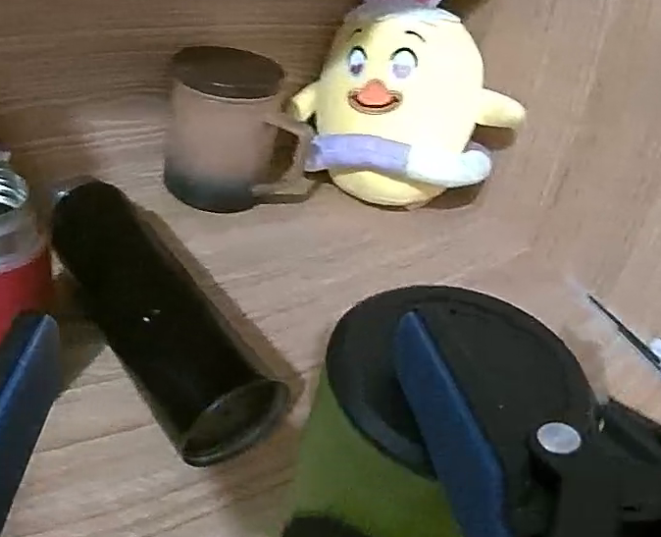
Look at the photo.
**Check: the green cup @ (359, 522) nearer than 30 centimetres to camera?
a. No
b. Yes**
b. Yes

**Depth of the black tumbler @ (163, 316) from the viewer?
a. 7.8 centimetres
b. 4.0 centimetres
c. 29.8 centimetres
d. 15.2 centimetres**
c. 29.8 centimetres

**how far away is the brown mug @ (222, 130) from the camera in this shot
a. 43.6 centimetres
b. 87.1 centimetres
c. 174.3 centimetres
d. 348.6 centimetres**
a. 43.6 centimetres

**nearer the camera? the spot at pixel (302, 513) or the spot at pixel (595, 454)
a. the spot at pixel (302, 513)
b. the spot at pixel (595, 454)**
b. the spot at pixel (595, 454)

